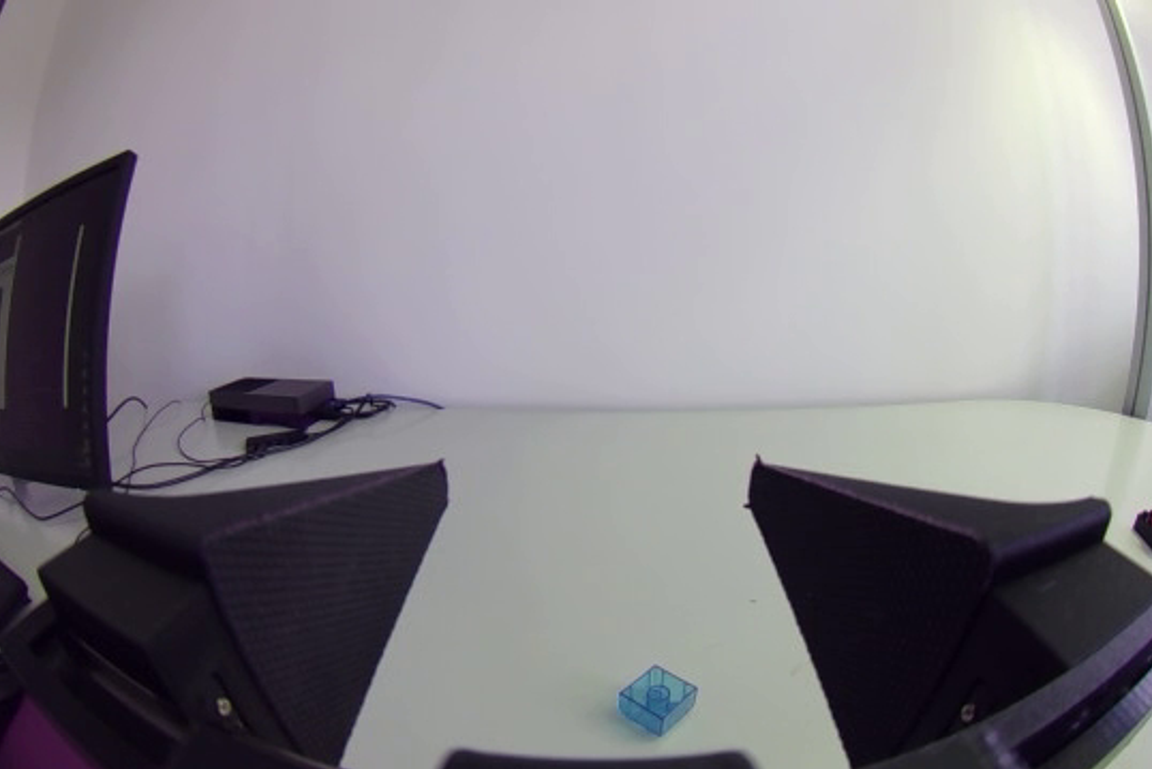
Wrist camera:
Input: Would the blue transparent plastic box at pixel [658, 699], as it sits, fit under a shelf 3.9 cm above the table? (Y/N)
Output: Y
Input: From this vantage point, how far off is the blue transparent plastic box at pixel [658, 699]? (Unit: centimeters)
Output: 21.5
